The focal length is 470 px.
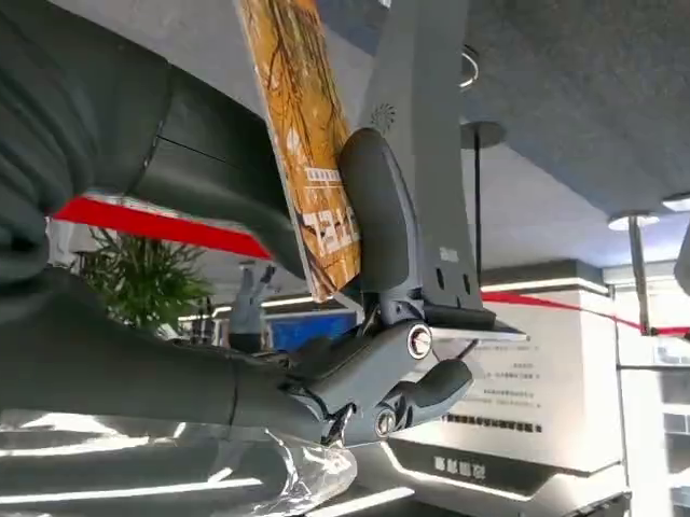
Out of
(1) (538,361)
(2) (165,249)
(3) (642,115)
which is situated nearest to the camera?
(3) (642,115)

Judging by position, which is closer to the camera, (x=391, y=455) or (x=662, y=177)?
(x=662, y=177)

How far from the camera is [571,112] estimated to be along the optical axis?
2.04m

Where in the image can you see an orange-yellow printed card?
[308, 140]

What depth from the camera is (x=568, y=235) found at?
3970mm

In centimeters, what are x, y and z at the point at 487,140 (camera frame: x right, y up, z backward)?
(73.0, 60.2, -234.0)

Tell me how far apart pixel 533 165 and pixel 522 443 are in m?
3.32

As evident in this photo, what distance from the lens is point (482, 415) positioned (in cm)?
506.4

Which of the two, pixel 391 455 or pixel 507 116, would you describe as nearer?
pixel 507 116

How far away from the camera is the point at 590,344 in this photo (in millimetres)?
4600

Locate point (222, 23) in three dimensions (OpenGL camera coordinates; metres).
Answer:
(-0.407, 0.788, -1.582)

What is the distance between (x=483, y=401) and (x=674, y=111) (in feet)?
12.59

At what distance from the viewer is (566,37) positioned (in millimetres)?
1565

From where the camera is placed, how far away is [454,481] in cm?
507.2

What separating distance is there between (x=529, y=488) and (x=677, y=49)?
4.30m

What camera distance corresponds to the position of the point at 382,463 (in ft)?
18.33

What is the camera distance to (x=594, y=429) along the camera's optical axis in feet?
14.43

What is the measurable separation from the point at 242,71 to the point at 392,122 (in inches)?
37.67
